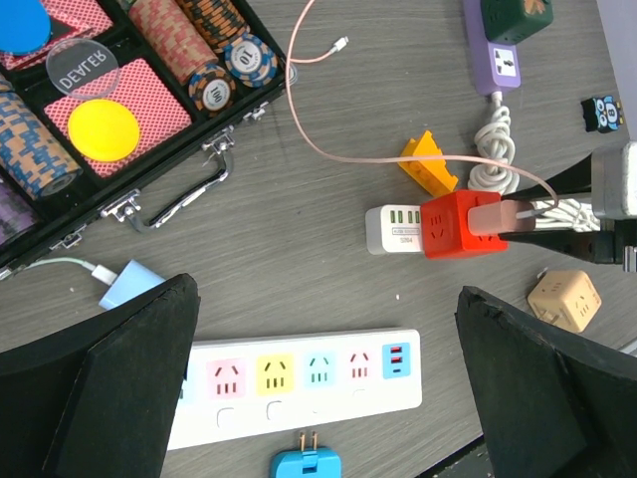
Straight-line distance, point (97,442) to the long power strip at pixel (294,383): 30.7 cm.
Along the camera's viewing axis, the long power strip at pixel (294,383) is 38.0 cm out.
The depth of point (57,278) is 34.2 cm.
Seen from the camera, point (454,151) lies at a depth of 51.9 cm.
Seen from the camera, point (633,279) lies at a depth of 64.7 cm.
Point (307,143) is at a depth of 44.1 cm.
